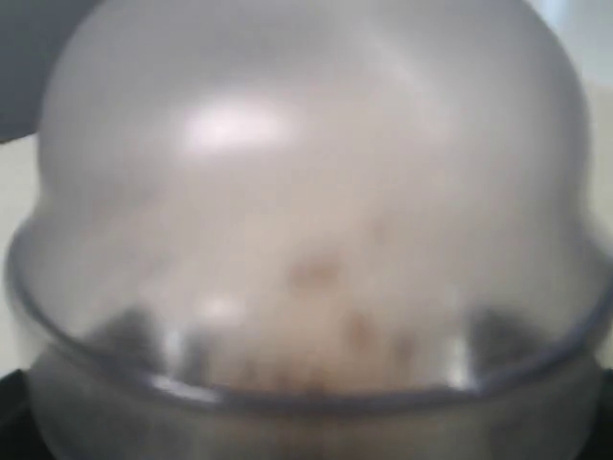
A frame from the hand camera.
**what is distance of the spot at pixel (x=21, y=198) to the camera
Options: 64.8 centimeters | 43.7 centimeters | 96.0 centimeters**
43.7 centimeters

